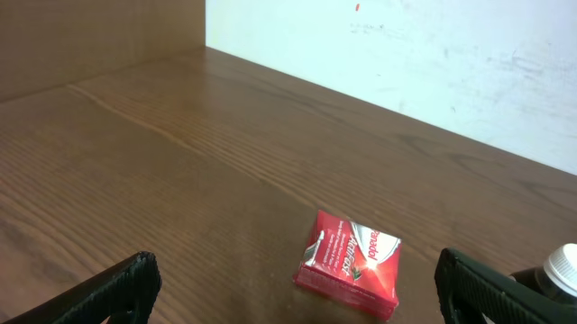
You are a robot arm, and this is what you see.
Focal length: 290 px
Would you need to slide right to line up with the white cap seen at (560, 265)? Yes
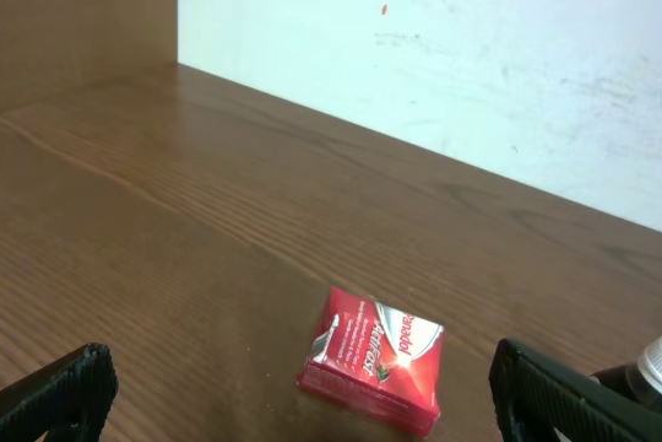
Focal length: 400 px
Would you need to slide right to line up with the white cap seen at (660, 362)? Yes
